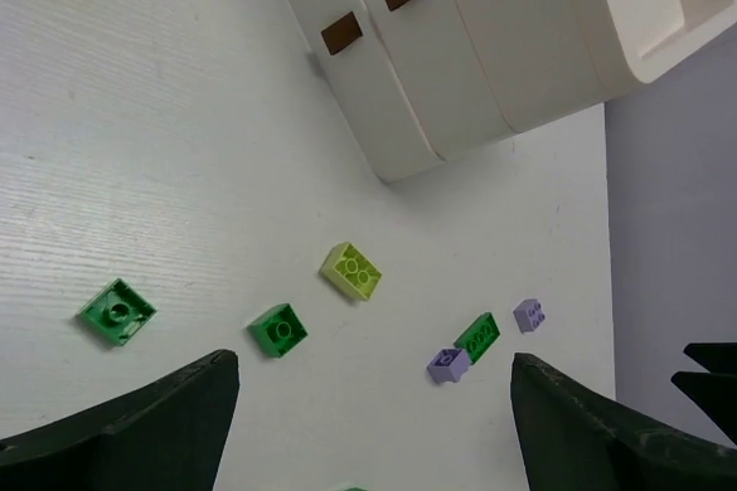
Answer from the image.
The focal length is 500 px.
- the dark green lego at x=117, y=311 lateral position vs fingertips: Left 17.4 cm
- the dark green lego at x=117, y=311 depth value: 32.2 cm
